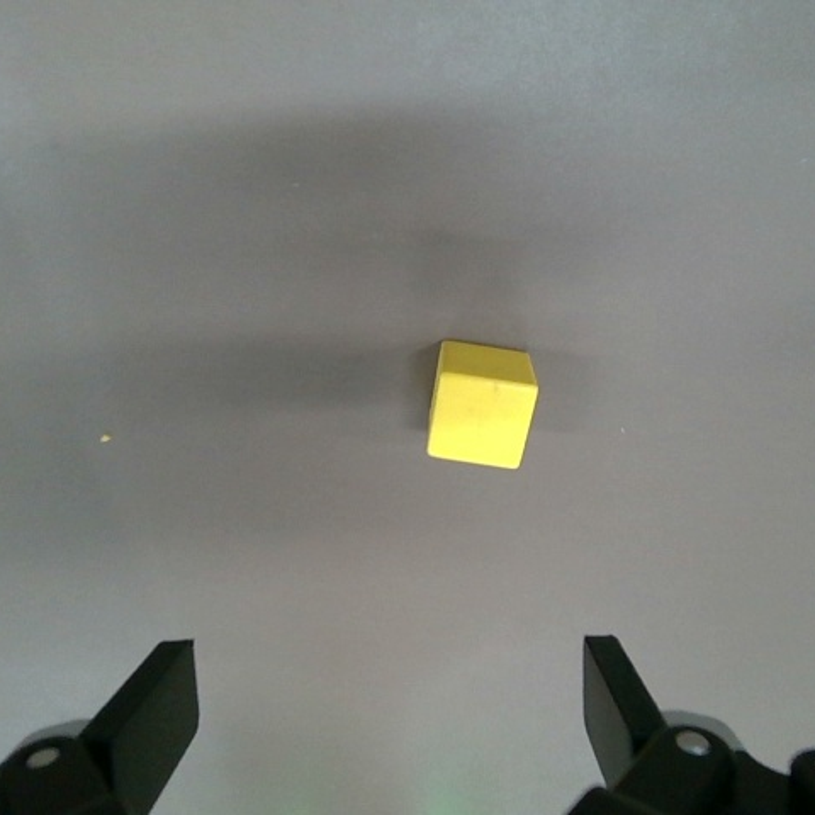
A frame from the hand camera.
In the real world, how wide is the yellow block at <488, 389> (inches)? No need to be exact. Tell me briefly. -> 2 inches wide.
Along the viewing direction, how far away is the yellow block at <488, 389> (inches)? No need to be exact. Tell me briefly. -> The camera is 13 inches from the yellow block at <488, 389>.
